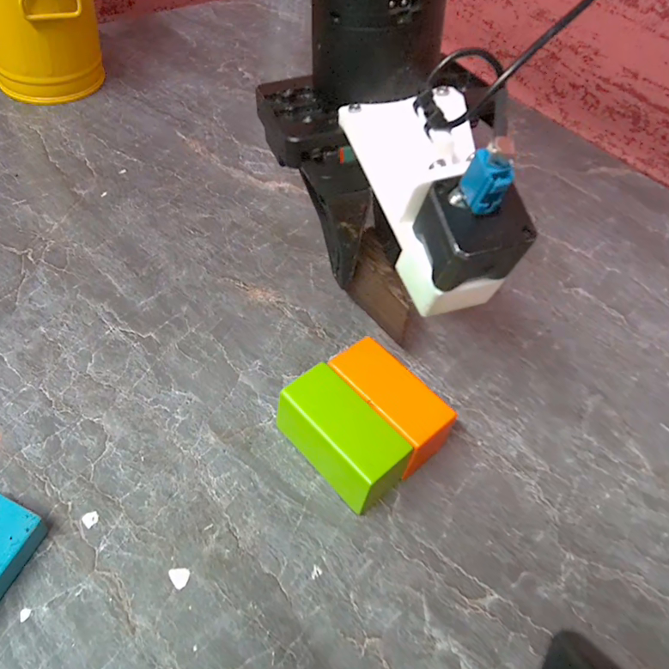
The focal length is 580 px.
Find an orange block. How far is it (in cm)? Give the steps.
Pixel: (414, 410)
Opposite edges: (362, 341), (434, 452)
Size in the image = sqrt((434 - 362)^2 + (452 - 341)^2) = 132 px
True size ≈ 6.3 cm
Depth = focal length * true size / size in the image = 580 * 6.3 / 132 = 27.7 cm
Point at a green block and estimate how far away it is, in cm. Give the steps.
Pixel: (345, 438)
Opposite edges: (292, 383), (391, 487)
Size in the image = sqrt((391 - 292)^2 + (487 - 383)^2) = 144 px
True size ≈ 6.3 cm
Depth = focal length * true size / size in the image = 580 * 6.3 / 144 = 25.4 cm
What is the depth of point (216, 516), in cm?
26.8
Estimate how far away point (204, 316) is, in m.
0.35
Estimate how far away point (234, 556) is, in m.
0.26
